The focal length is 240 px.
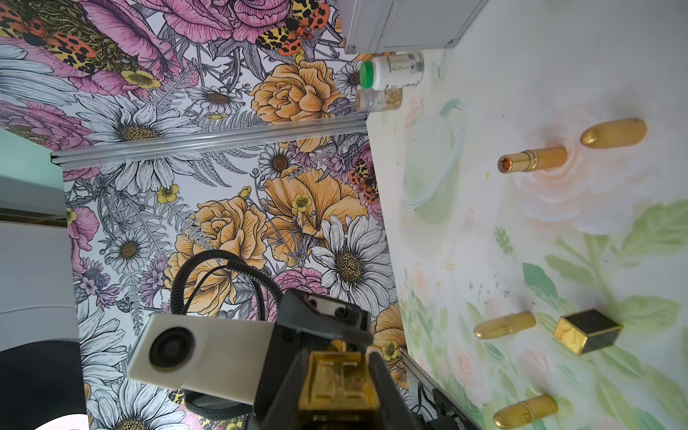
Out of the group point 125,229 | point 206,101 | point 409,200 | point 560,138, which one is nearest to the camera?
point 560,138

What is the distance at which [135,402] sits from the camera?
72.2 cm

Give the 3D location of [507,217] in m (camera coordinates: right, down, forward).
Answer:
(0.216, -0.008, 0.305)

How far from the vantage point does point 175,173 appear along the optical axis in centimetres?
77.3

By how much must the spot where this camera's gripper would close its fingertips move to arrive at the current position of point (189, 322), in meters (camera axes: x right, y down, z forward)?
(-0.092, 0.006, 0.053)

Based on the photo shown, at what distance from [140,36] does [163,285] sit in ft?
1.996

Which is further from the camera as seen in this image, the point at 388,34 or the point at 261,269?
the point at 261,269

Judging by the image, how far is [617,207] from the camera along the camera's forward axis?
0.651 ft

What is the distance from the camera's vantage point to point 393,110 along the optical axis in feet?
1.881

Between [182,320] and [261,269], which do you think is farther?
[261,269]

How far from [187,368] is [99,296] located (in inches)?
34.09

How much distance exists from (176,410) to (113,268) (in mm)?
447

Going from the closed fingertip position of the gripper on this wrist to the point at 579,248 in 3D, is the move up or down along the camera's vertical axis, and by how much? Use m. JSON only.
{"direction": "up", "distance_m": 0.029}

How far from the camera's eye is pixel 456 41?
1.110 feet

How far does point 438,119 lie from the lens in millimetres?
411

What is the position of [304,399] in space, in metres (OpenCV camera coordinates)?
(-0.012, 0.057, 0.085)

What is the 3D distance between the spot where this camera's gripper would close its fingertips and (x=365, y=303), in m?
0.736

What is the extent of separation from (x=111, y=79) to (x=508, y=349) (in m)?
0.881

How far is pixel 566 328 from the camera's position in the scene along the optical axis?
21.9cm

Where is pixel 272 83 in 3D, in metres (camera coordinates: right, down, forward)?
(-0.164, -0.330, 0.605)

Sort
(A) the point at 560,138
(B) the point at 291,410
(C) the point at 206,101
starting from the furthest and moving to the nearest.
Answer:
(C) the point at 206,101
(A) the point at 560,138
(B) the point at 291,410

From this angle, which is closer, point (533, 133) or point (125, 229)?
point (533, 133)

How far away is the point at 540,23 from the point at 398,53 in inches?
9.53

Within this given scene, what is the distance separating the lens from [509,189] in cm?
29.7

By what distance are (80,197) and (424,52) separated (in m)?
1.014

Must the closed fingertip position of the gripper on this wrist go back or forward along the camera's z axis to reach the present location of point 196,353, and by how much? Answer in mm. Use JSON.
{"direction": "forward", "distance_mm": 51}

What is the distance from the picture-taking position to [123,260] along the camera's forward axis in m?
0.738
